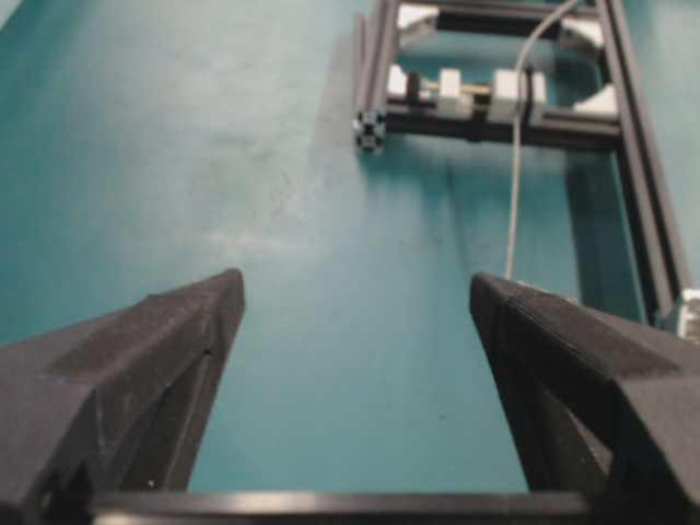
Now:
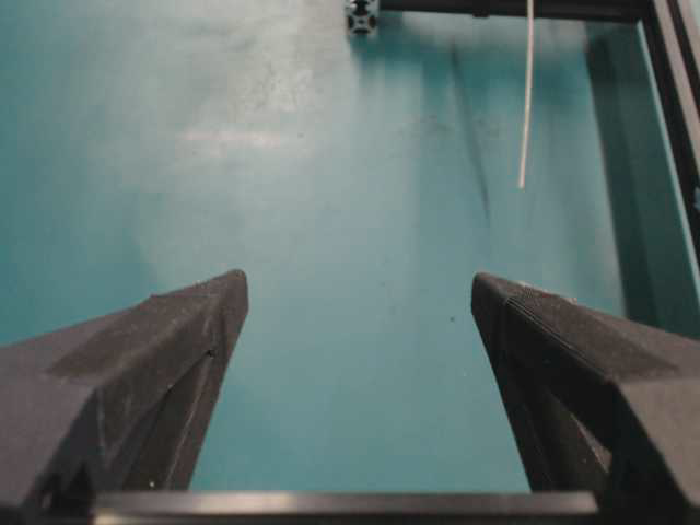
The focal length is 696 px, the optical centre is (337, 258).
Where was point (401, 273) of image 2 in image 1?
[396, 372]
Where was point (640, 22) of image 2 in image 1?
[614, 154]
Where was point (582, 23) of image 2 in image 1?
[564, 152]
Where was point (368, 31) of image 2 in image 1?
[374, 148]
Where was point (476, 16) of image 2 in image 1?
[469, 141]
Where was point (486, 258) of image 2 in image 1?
[472, 362]
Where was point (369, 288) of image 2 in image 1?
[367, 384]
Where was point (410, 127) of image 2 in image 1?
[409, 239]
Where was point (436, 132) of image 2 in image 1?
[432, 245]
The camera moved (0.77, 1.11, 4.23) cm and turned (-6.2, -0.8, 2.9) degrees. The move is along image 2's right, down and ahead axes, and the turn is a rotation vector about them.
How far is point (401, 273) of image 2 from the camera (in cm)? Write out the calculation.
In image 1: (396, 372)
Lens distortion: small
With the camera's turn undone = (396, 372) rotated by (6.2, 0.8, -2.9) degrees = (409, 293)
Shift in y = 293 − 273 = 20 px
Pixels from centre = 293 − 258 = 35 px
Depth = (focal length × move down − pixels from centre × move ahead) / shift = (696 × 1.11 − 35 × 4.23) / 20 = (772.56 − 148.05) / 20 = 624.51 / 20 = 31.2 cm
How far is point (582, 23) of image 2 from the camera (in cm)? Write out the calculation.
In image 1: (564, 152)
Lens distortion: small
With the camera's turn undone = (564, 152) rotated by (6.2, 0.8, -2.9) degrees = (573, 61)
Shift in y = 61 − 23 = 38 px
Pixels from centre = 61 − 258 = -197 px
Depth = (focal length × move down − pixels from centre × move ahead) / shift = (696 × 1.11 − (-197) × 4.23) / 38 = (772.56 − (-833.31)) / 38 = 1605.87 / 38 = 42.3 cm
